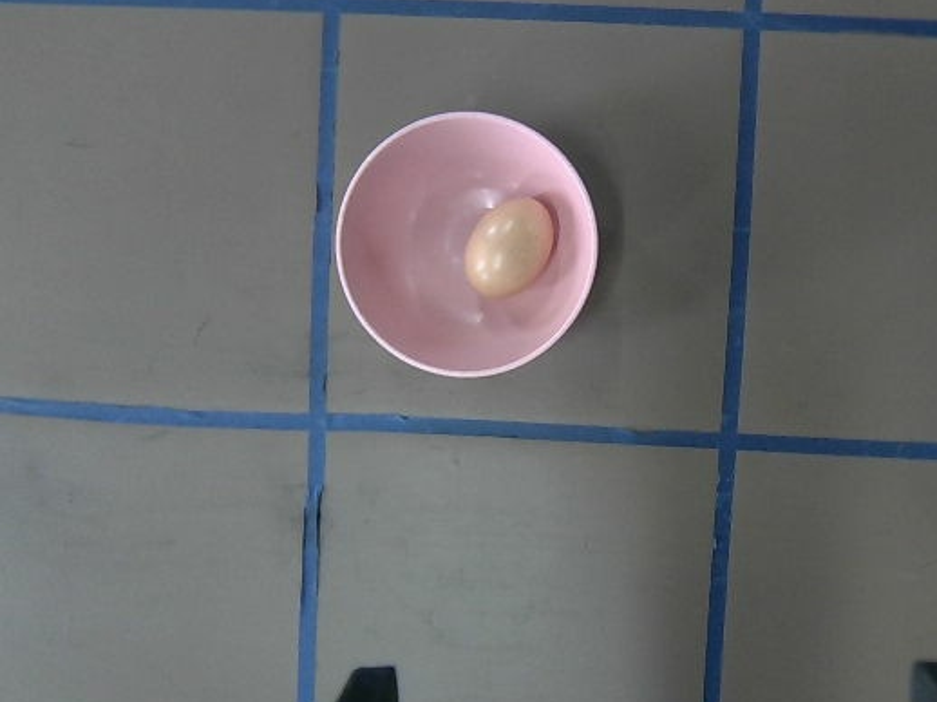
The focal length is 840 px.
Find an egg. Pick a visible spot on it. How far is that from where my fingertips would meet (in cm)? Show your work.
Where the fingertips would meet: pixel (648, 683), depth ≈ 16.0 cm
Egg: pixel (512, 239), depth ≈ 46.2 cm
Ahead = object depth − fingertip depth = 46.2 − 16.0 = 30.2 cm
Right of the fingertips ≈ -5.3 cm
Down from the fingertips ≈ -13.5 cm
Distance = √(ahead² + right² + down²) = √(30.2² + (-5.3)² + (-13.5)²) = 33.5 cm
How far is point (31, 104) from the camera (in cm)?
48.6
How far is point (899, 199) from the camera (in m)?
0.475
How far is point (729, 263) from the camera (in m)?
0.480
